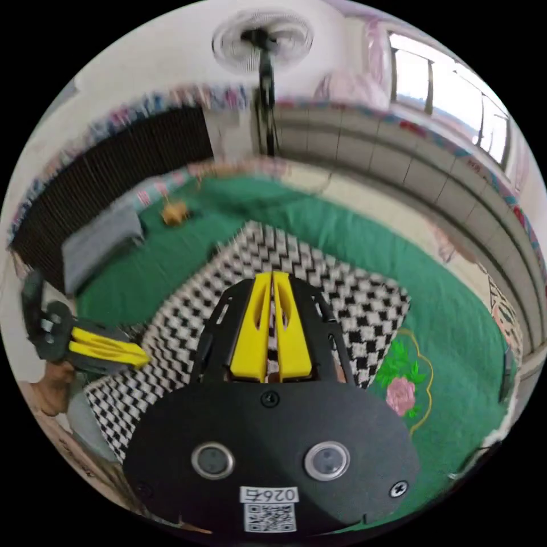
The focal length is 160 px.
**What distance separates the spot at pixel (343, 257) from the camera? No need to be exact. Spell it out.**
Thirty-six centimetres.

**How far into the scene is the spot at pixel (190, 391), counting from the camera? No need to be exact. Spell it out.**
Five centimetres.

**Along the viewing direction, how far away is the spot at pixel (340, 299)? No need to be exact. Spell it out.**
Twenty-seven centimetres.

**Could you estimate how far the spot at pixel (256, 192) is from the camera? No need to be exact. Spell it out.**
Fifty-three centimetres.

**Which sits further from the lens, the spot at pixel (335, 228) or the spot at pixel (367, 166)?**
The spot at pixel (367, 166).

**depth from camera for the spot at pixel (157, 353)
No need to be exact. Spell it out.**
Twenty-four centimetres.

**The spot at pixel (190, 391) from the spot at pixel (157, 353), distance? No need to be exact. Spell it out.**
Twenty-nine centimetres.

